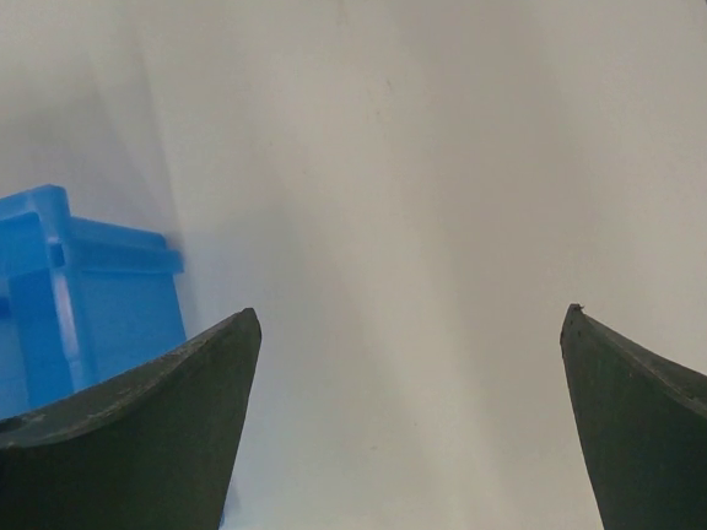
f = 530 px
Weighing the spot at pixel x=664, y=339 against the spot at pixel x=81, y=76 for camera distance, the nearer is the spot at pixel x=664, y=339.
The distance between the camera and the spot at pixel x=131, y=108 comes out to 0.394 meters.
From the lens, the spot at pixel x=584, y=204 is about 0.320 meters away.
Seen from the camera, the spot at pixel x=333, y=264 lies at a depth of 0.357 meters.
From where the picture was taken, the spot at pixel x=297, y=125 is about 0.366 meters away.
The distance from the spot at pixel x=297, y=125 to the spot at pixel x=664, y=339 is 0.275 meters.
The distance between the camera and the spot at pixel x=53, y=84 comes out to 0.409 meters.
